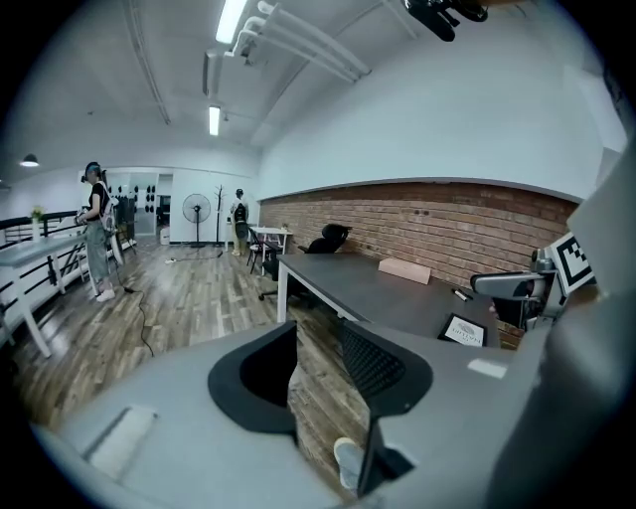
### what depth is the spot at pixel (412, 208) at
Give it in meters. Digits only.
1.00

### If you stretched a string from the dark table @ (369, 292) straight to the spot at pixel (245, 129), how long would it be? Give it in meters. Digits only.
4.23

